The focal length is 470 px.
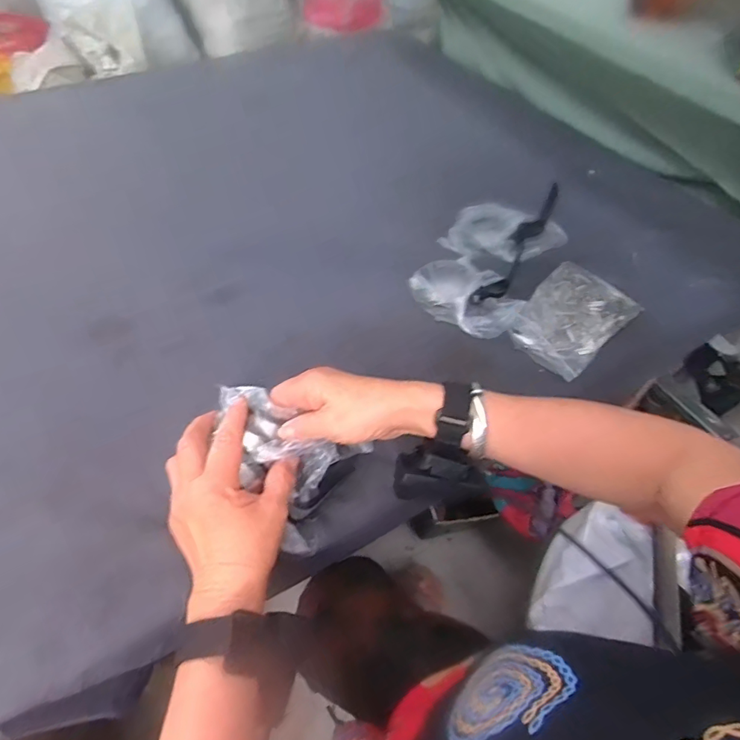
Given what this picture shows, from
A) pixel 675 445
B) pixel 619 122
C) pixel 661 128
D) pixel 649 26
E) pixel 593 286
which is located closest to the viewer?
pixel 675 445

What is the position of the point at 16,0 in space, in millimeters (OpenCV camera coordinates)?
(-1346, -1404, 1750)

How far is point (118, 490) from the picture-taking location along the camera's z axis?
1.367 ft

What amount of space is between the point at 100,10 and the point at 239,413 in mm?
1904

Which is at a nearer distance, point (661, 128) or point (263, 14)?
point (661, 128)

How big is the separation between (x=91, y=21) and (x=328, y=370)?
193.0 centimetres

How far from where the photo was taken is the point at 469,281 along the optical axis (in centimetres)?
54.9

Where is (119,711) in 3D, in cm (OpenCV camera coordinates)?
(-22.2, 30.1, 41.4)

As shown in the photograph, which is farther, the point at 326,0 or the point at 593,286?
the point at 326,0

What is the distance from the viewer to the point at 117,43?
5.331ft

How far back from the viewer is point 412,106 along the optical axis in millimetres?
868

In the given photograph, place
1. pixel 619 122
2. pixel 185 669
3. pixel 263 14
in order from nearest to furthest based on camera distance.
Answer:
pixel 185 669
pixel 619 122
pixel 263 14

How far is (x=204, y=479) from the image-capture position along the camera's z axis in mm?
341

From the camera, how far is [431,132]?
83.9 centimetres

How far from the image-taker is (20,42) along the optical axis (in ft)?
5.905

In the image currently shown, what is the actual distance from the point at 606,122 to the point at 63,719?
3.500 ft

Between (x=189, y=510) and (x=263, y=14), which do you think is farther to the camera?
(x=263, y=14)

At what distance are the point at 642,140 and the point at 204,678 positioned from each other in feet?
3.037

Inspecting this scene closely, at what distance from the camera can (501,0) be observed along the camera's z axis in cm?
86.7

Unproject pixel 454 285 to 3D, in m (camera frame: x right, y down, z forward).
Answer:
(0.099, -0.099, 0.559)

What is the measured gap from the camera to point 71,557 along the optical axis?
1.216ft

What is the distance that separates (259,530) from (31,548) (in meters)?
0.196

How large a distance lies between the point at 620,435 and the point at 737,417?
102.0cm
